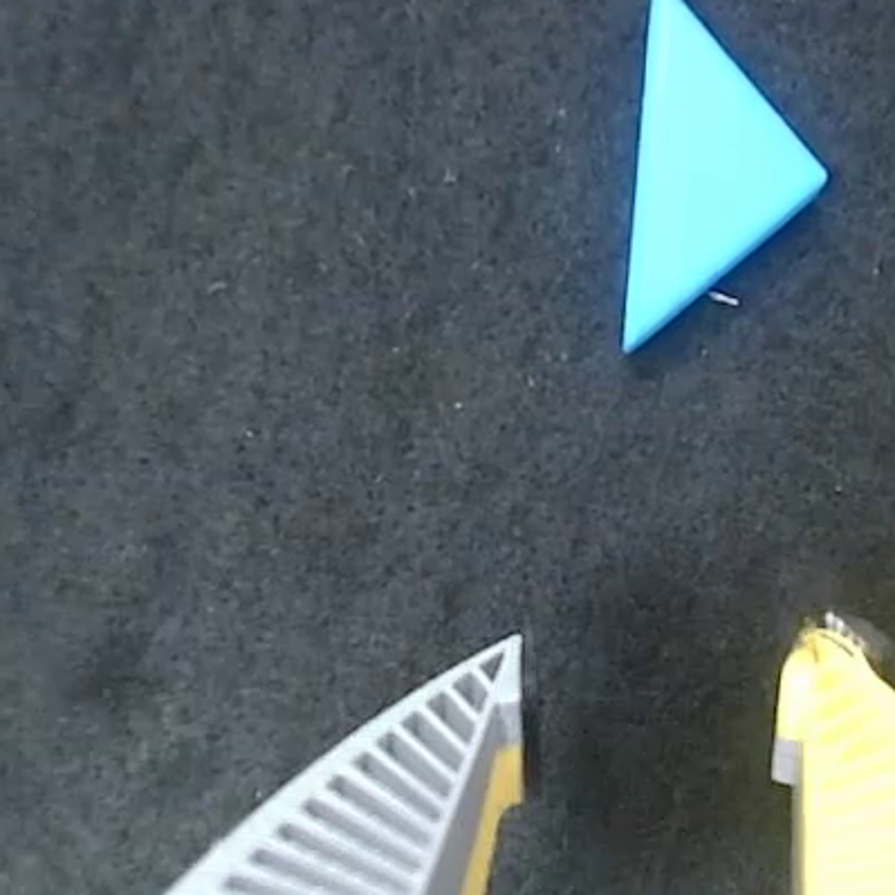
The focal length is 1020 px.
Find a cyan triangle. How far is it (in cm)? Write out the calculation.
Position in the image: (712, 171)
Edges: (636, 170), (823, 186)
Apparent span = sqrt((823 - 636)**2 + (186 - 170)**2) = 188 px
Actual span ~ 2.5 cm
Distance from the camera = focal length * actual span / apparent span = 1020 * 2.5 / 188 = 13.6 cm
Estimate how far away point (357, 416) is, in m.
0.14
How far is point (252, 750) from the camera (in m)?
0.14
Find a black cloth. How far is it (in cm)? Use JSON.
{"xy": [164, 326], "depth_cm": 14.5}
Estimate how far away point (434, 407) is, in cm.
14.4
